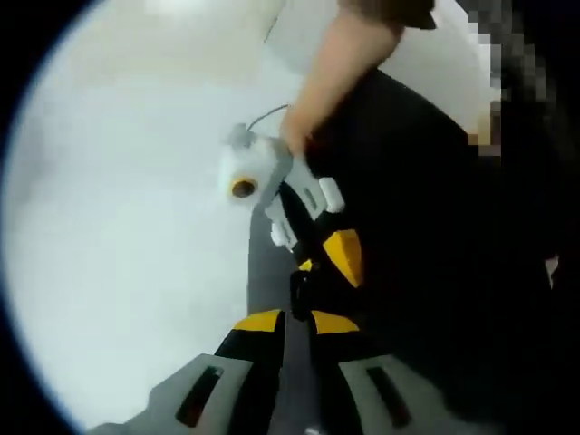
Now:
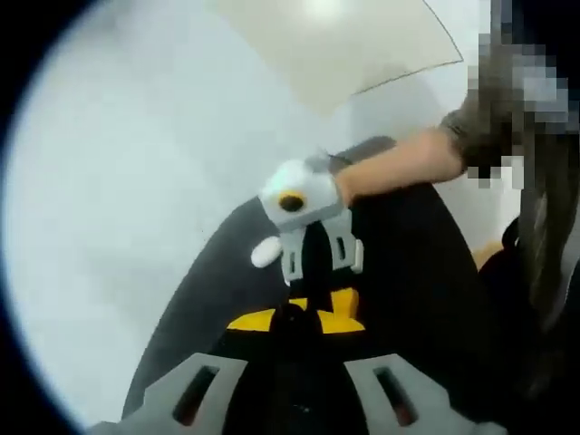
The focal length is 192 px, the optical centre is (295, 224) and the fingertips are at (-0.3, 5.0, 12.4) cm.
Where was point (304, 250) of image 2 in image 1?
[287, 215]
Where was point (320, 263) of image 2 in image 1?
[303, 220]
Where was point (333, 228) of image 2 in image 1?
[297, 181]
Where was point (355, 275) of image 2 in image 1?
[340, 212]
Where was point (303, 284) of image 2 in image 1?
[303, 244]
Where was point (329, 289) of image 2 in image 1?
[322, 239]
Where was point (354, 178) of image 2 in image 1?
[300, 117]
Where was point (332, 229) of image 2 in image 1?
[296, 183]
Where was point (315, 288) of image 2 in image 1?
[314, 243]
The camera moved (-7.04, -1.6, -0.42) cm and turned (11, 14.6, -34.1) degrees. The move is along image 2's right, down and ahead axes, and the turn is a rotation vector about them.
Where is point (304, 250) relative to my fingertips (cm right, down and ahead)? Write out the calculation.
Match in image 1: (287, 215)
Lens distortion: small
Without the rotation = (287, 215) rotated by (-11, -14.6, 34.1) degrees = (235, 233)
Parallax in x = 235 - 304 = -69 px
Pixels from centre = 235 - 295 = -60 px
Depth = (focal length * move right - pixels from centre * move ahead) / parallax = (192 * (-7.04) - (-60) * (-0.42)) / (-69) = (-1351.68 - 25.2) / (-69) = -1376.88 / (-69) = 20.0 cm
Right of the camera = (x - centre x) * depth / focal length = (304 - 295) * 20.0 / 192 = 0.9 cm
Down from the camera = (y - centre y) * depth / focal length = (250 - 224) * 20.0 / 192 = 2.7 cm
Offset = (right, down, depth) - fingertips = (0.9, 2.7, 20.0) - (-0.3, 5.0, 12.4) = (1.2, -2.3, 7.6) cm
Would closing now pinch that exact spot? no
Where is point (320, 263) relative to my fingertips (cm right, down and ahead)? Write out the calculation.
Match in image 1: (303, 220)
Lens distortion: small
Without the rotation = (303, 220) rotated by (-11, -14.6, 34.1) degrees = (246, 246)
Parallax in x = 246 - 320 = -74 px
Pixels from centre = 246 - 295 = -49 px
Depth = (focal length * move right - pixels from centre * move ahead) / parallax = (192 * (-7.04) - (-49) * (-0.42)) / (-74) = (-1351.68 - 20.58) / (-74) = -1372.26 / (-74) = 18.5 cm
Right of the camera = (x - centre x) * depth / focal length = (320 - 295) * 18.5 / 192 = 2.4 cm
Down from the camera = (y - centre y) * depth / focal length = (263 - 224) * 18.5 / 192 = 3.8 cm
Offset = (right, down, depth) - fingertips = (2.4, 3.8, 18.5) - (-0.3, 5.0, 12.4) = (2.7, -1.2, 6.1) cm
Would closing now pinch that exact spot? no
